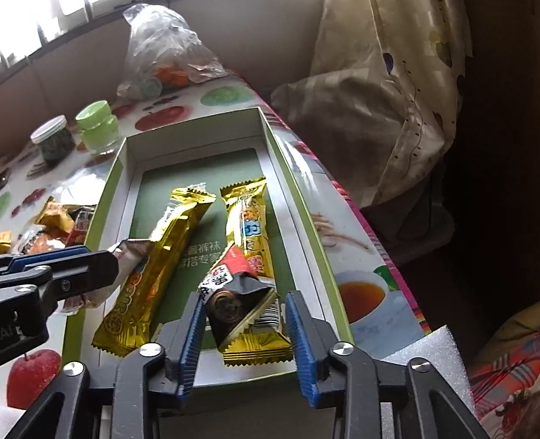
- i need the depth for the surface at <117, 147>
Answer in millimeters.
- about 317mm
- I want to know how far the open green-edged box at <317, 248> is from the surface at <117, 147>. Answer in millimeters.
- about 318mm
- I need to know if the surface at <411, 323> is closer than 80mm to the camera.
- no
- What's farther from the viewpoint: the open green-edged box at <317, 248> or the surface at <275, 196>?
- the surface at <275, 196>
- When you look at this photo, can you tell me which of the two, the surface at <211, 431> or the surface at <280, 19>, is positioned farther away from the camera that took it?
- the surface at <280, 19>
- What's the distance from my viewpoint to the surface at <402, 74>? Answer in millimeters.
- about 401mm
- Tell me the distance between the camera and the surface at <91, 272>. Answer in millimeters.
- about 101mm
